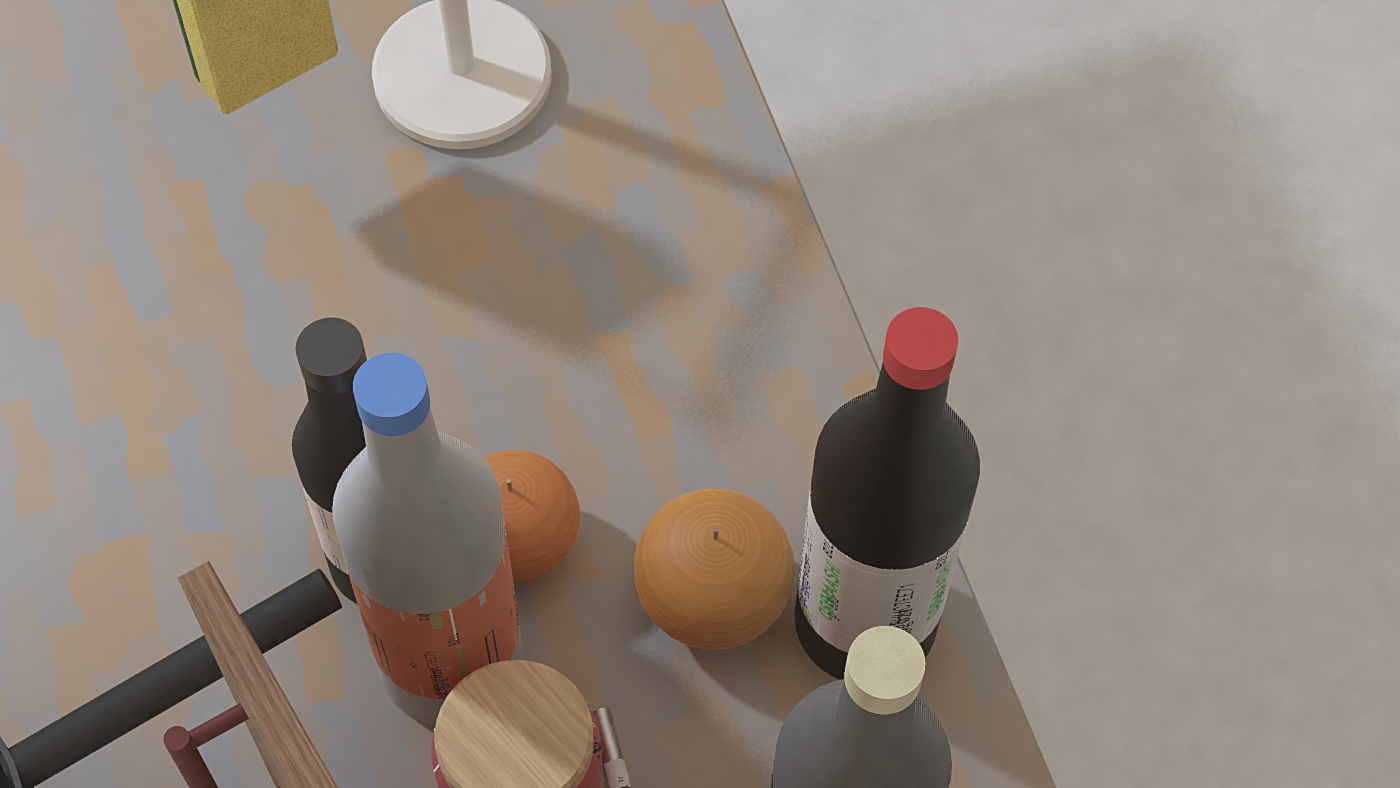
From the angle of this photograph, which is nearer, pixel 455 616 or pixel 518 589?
pixel 455 616

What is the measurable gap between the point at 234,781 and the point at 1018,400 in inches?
46.00

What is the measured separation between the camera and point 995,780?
1.17 metres

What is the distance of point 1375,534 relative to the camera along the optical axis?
6.958 feet

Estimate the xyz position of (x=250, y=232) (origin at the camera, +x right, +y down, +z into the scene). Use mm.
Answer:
(-259, -93, 1319)

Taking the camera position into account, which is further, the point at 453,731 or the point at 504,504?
the point at 504,504

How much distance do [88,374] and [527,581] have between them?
27.8 centimetres

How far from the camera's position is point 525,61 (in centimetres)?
136.2

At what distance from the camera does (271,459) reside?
125.1cm

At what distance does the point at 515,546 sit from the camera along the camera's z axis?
1.17 metres

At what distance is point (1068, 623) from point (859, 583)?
103.3 centimetres

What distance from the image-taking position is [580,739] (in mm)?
1074

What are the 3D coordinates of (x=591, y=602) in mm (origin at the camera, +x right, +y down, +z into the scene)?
(-58, 111, 1214)

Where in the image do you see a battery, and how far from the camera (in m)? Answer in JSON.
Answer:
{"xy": [611, 750], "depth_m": 1.164}

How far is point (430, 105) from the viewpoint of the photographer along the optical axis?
1.35 metres

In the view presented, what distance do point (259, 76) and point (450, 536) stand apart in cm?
35.6

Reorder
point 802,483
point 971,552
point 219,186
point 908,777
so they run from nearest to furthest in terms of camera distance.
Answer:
point 908,777, point 802,483, point 219,186, point 971,552

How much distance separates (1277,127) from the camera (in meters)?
2.33
